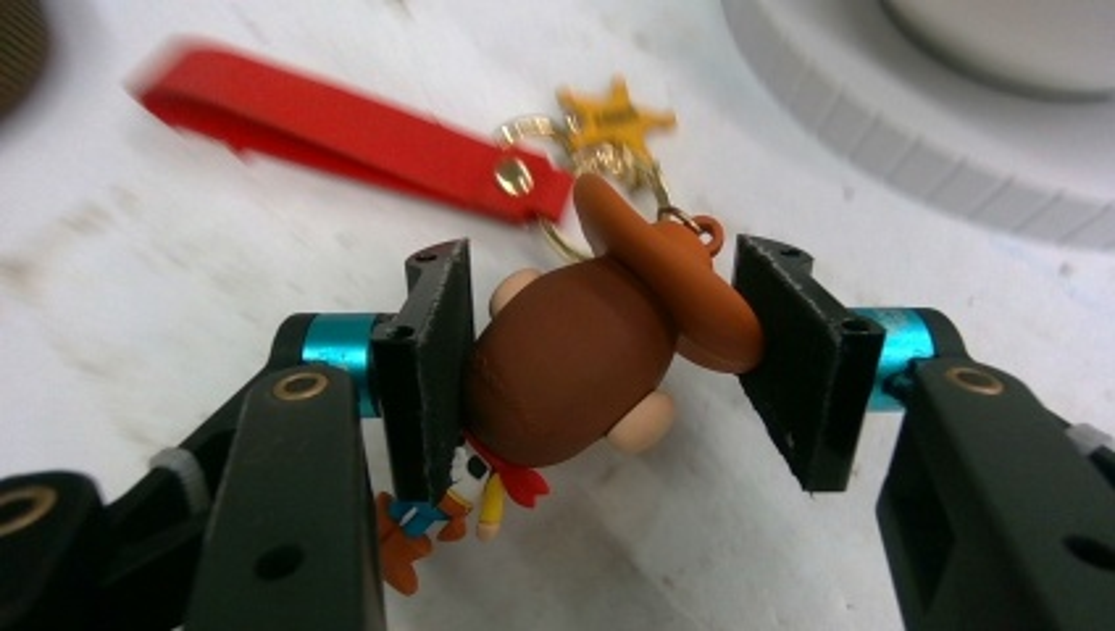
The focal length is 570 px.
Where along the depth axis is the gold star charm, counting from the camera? 14.0 cm
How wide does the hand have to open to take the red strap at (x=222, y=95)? 1.9 cm
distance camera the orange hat 8.2 cm
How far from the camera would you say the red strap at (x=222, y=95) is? 12.9 cm
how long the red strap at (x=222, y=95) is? 9.9 cm
